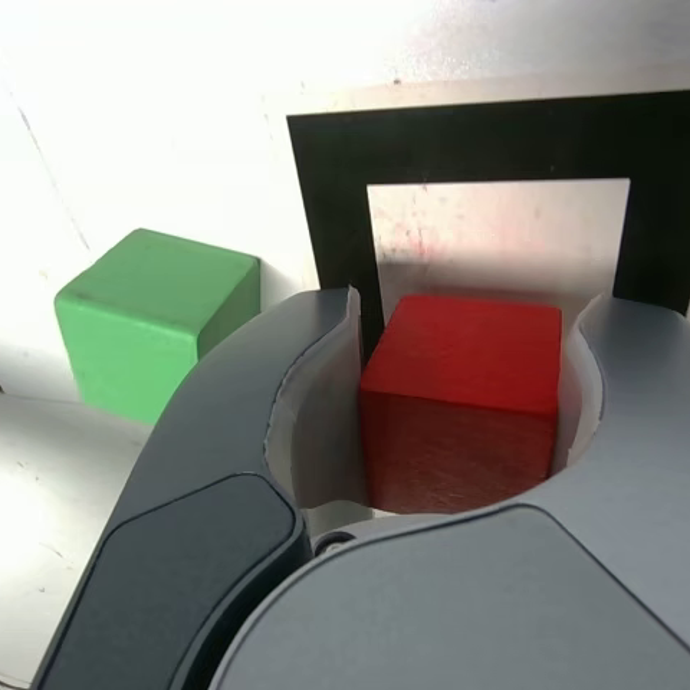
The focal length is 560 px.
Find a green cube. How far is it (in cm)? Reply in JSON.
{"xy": [157, 321], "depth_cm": 13.8}
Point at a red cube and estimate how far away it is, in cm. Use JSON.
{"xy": [463, 400], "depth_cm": 10.9}
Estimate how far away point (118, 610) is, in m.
0.061
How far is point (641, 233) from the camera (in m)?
0.132
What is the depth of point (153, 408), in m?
0.155
